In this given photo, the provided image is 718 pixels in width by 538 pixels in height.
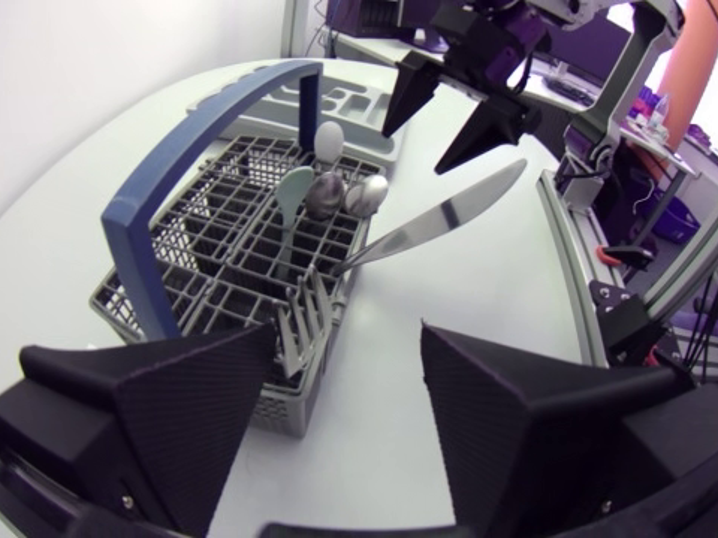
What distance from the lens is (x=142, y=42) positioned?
535 mm

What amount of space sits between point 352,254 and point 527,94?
1.297 m

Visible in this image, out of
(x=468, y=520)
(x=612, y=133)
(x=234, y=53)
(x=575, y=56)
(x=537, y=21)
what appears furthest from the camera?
(x=575, y=56)

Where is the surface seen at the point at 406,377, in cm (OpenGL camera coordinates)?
(4.2, -9.8, -29.3)

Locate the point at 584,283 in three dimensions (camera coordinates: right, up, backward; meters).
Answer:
(0.278, -0.023, -0.354)

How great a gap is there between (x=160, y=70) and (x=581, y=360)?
1026 millimetres

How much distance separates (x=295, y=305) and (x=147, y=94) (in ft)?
2.626

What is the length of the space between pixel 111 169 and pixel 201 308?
0.442 m

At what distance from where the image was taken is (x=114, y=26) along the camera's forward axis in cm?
42.6

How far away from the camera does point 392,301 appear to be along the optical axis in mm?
347

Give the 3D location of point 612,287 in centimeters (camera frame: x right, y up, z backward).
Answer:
(31.6, -3.0, -33.8)

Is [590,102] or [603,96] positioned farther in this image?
[590,102]

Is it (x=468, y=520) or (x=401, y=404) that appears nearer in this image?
(x=468, y=520)

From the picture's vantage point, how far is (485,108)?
243mm

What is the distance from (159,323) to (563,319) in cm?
40.9

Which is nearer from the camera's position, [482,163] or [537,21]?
[537,21]

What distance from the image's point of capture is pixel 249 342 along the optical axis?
91 mm

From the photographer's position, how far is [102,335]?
0.263 meters

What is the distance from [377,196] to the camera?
0.784ft

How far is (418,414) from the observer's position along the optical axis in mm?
271

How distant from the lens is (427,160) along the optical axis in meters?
0.548

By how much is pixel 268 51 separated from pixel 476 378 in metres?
1.494

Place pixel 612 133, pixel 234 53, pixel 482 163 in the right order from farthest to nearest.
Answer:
1. pixel 234 53
2. pixel 482 163
3. pixel 612 133
